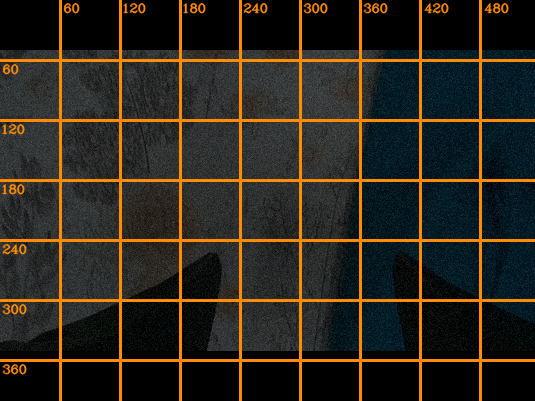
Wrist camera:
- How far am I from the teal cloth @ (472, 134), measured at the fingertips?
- 125 millimeters
